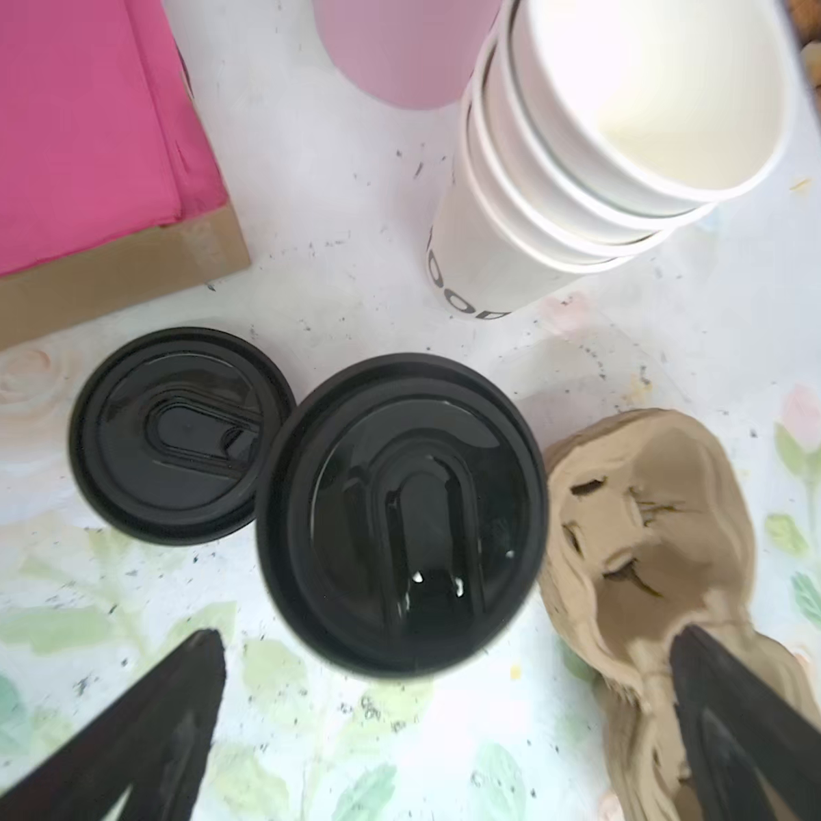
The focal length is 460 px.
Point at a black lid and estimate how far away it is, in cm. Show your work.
Position in the image: (399, 512)
Edge pixels: (256, 519), (547, 512)
Size in the image = sqrt((547 - 256)^2 + (519 - 512)^2) = 291 px
Physical size: about 8.5 cm
Depth = focal length * physical size / size in the image = 460 * 8.5 / 291 = 13.4 cm
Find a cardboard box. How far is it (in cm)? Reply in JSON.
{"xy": [24, 321], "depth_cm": 19.4}
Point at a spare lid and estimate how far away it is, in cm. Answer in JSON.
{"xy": [178, 434], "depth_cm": 19.2}
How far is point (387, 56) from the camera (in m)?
0.25
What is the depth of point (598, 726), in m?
0.27
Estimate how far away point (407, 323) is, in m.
0.27
